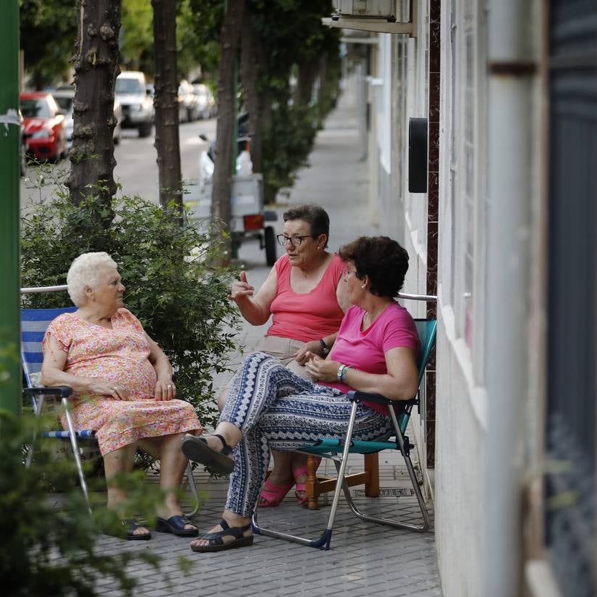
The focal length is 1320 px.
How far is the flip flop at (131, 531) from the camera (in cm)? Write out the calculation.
Opposite edges: (105, 529), (150, 529)
Physical size ≈ 19.6 cm
Size in the image = 150 - 105 = 45 px
Distance = focal length * physical size / size in the image = 1320 * 19.6 / 45 = 574.9 cm
